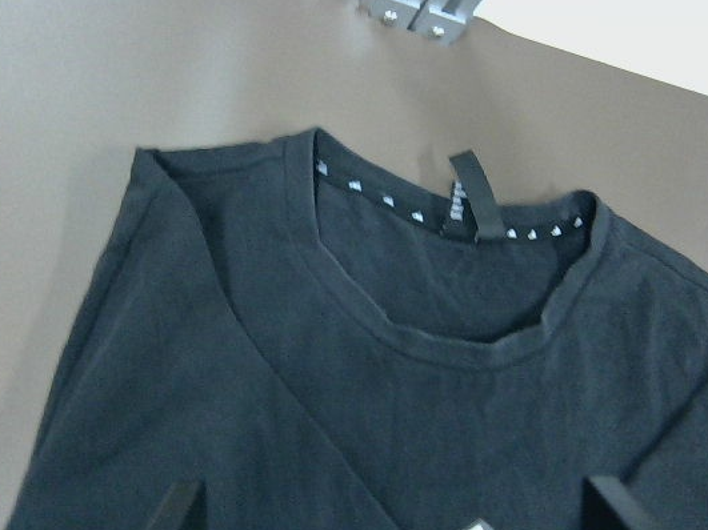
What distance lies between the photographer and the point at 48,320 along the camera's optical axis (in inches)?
10.23

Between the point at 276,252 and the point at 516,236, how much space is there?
5.53 inches

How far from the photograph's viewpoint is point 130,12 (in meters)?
0.326

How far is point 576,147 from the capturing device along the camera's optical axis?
0.398 metres

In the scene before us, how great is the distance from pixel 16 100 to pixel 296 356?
181 mm

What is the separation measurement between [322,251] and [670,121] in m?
0.294

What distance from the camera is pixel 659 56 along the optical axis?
1.530ft

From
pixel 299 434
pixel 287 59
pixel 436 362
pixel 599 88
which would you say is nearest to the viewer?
pixel 299 434

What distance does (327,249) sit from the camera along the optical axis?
0.987 feet

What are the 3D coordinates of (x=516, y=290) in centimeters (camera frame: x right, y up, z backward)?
(8.9, -1.4, -34.0)

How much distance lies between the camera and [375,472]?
0.920 ft

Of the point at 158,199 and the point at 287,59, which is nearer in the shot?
the point at 158,199

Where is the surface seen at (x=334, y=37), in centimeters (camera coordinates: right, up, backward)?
(-1.2, 13.4, -36.5)

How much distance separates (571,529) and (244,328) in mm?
191

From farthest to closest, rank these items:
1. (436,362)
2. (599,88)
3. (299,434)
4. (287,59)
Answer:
(599,88)
(287,59)
(436,362)
(299,434)

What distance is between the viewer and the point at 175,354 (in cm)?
26.3

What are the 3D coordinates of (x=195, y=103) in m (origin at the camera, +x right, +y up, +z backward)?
(-0.083, 0.085, -0.324)

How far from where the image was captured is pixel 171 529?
110mm

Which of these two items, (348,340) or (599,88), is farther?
(599,88)

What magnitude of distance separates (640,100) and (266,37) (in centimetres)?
26.5

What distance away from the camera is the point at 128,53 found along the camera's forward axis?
0.319 m

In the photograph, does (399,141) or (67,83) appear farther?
(399,141)

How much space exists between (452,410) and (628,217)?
18.3 cm
